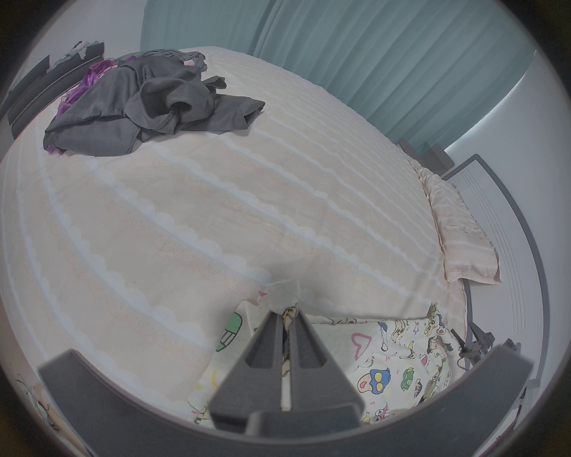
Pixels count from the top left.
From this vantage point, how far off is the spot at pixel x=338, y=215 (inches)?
The camera is 9 inches from the spot at pixel x=338, y=215.
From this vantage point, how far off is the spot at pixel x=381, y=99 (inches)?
The camera is 33 inches from the spot at pixel x=381, y=99.
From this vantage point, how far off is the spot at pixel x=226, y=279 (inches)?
The camera is 5 inches from the spot at pixel x=226, y=279.
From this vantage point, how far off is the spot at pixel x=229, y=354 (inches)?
The camera is 4 inches from the spot at pixel x=229, y=354.
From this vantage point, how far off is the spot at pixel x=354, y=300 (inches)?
The camera is 7 inches from the spot at pixel x=354, y=300.
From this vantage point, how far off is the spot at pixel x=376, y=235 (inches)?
The camera is 10 inches from the spot at pixel x=376, y=235.
